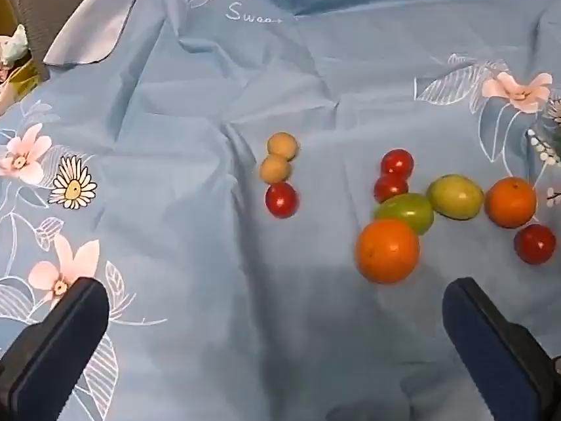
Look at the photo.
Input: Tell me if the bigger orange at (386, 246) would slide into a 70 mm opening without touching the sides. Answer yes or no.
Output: Yes.
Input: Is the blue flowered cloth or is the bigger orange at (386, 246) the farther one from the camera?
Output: The bigger orange.
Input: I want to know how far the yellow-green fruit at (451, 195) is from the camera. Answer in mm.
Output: About 294 mm.
